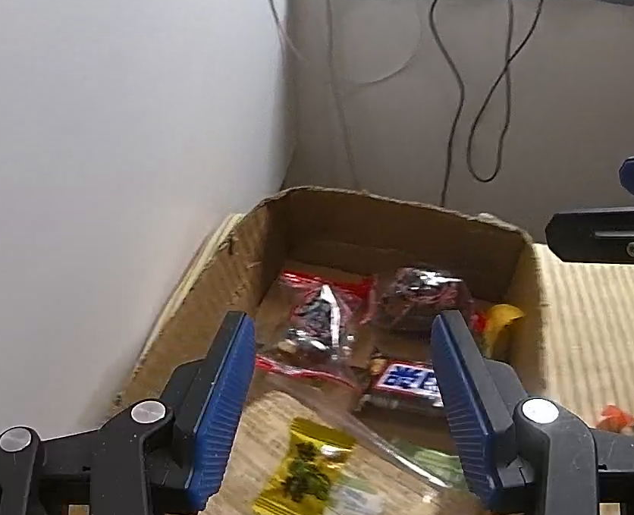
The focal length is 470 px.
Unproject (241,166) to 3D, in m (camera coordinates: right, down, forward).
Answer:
(-0.077, -0.091, 0.462)

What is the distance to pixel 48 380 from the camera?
0.199 m

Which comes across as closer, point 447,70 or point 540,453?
point 540,453

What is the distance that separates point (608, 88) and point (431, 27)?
26.2 cm

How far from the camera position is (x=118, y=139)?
241mm

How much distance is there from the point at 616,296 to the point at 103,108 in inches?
14.19

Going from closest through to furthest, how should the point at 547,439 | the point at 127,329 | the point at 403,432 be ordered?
the point at 547,439 < the point at 403,432 < the point at 127,329

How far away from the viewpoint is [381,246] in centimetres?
30.6

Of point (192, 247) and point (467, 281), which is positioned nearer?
point (467, 281)

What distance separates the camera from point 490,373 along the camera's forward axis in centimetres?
8.9

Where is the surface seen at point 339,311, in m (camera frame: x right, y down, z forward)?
(0.012, 0.030, 0.256)

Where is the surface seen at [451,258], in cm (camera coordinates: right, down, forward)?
(8.6, 0.1, 29.1)

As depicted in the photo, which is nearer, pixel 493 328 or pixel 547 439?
pixel 547 439

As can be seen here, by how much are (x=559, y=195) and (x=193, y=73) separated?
560 millimetres

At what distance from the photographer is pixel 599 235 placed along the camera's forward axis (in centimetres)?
13.1

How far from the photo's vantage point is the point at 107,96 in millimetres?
220

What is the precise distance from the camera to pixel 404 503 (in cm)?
17.6

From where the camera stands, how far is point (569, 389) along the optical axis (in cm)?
24.8

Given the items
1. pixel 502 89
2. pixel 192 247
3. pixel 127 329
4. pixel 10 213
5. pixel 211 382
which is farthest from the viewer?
pixel 502 89

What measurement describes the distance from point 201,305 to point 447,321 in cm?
16.0

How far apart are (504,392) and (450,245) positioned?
8.29 inches

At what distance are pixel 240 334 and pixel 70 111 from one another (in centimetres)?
15.5

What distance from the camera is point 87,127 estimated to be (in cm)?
20.9
